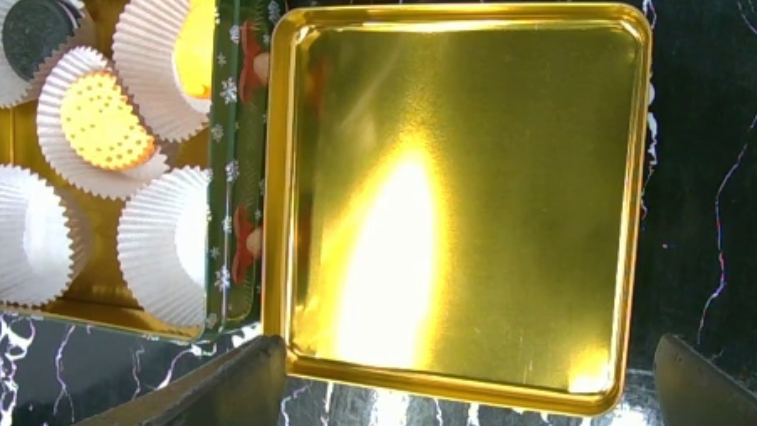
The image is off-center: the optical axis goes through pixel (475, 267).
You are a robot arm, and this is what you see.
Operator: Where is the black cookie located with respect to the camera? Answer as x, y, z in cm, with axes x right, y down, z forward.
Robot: (-22.4, -12.5, 33.5)
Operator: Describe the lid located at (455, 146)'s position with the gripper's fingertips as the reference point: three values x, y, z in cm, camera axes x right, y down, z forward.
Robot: (-0.7, -7.5, 15.3)
